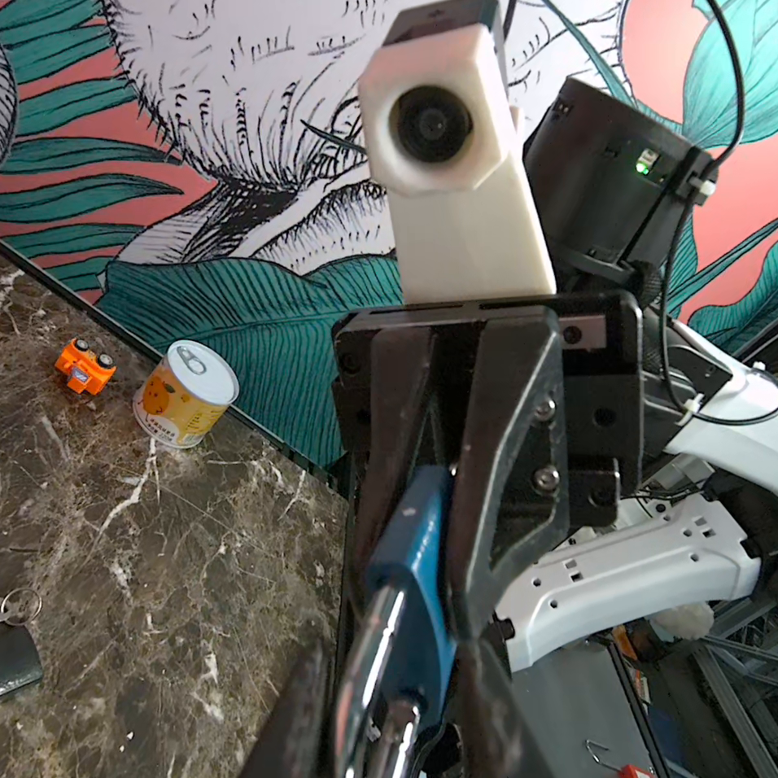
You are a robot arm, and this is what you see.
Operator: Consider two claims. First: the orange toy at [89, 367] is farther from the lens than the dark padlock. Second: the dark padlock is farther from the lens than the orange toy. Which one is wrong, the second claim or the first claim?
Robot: the second claim
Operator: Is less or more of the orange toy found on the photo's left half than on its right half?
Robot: more
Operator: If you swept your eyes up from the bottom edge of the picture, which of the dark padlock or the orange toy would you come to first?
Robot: the dark padlock
